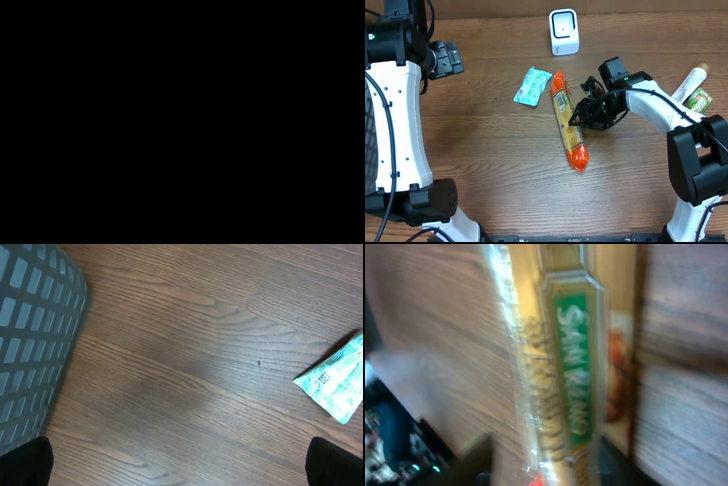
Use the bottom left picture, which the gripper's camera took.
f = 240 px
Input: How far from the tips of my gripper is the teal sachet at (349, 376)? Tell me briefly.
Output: The straight-line distance between the gripper tips and the teal sachet at (349, 376) is 344 millimeters.
